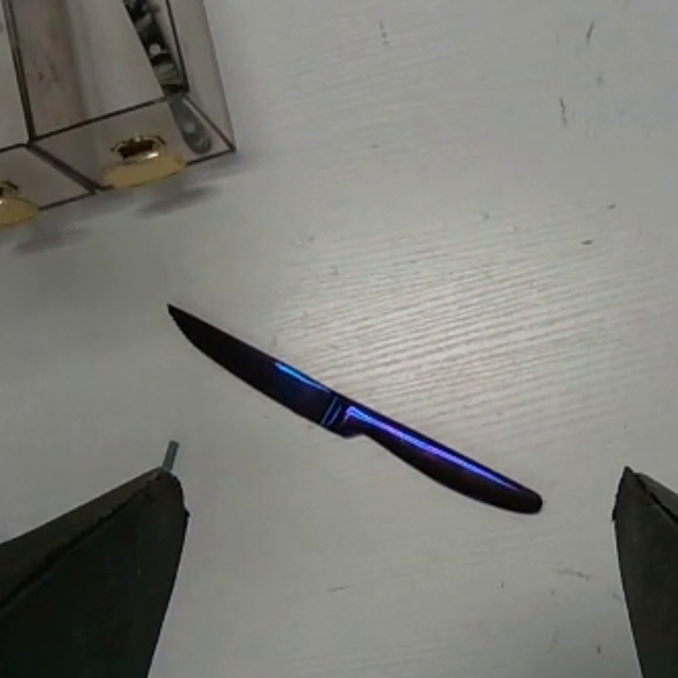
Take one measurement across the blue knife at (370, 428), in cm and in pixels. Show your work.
True size ≈ 20.3 cm
Endpoints: (181, 331), (535, 514)
Apparent size = √((535 − 181)² + (514 − 331)²) = 399 px
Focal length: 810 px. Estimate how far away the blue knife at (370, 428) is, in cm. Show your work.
Depth = focal length × true size ÷ apparent size = 810 × 20.3 ÷ 399 = 41.2 cm
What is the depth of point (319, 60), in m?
0.423
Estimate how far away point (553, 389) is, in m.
0.392
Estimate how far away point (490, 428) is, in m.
0.394
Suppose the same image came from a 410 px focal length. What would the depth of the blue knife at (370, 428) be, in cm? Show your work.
Depth = focal length × true size ÷ apparent size = 410 × 20.3 ÷ 399 = 20.9 cm
